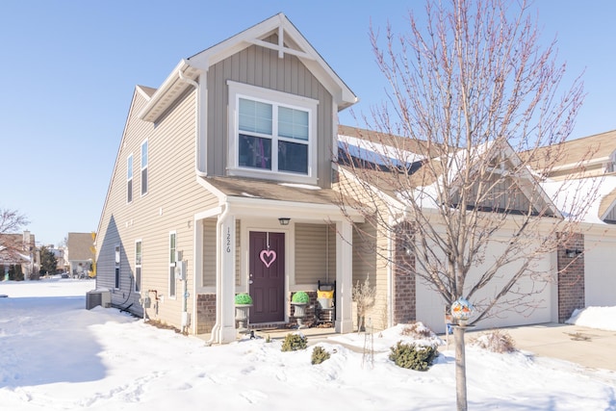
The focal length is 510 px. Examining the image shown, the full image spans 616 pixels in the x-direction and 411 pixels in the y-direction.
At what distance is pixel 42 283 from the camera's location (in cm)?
4844

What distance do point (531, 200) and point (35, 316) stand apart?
15280 millimetres

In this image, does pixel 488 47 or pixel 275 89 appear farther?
pixel 275 89

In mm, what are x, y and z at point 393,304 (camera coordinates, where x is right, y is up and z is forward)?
(1708, -1988, 10141)

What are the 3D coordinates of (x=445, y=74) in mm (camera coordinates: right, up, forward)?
(1225, 1169, 4516)

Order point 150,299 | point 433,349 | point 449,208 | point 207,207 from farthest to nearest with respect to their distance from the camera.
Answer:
1. point 150,299
2. point 207,207
3. point 433,349
4. point 449,208

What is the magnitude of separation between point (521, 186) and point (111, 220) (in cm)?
1791

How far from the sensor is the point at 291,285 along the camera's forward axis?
11719 mm

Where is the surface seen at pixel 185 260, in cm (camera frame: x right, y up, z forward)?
(-272, -122, 1120)

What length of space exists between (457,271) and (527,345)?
251 inches

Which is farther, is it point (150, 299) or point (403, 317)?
point (150, 299)

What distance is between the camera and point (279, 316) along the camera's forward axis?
11.7 meters

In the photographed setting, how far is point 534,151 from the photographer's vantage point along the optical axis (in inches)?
171

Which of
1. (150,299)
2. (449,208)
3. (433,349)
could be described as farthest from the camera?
(150,299)

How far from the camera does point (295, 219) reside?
11.6m

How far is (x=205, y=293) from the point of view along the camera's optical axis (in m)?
10.5

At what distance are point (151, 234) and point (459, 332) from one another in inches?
442

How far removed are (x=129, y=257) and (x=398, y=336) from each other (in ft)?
33.5

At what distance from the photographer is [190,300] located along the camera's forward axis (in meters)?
10.8

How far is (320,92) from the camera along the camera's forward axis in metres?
12.5

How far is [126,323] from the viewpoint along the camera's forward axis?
12836 millimetres

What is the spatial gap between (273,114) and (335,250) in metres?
3.55
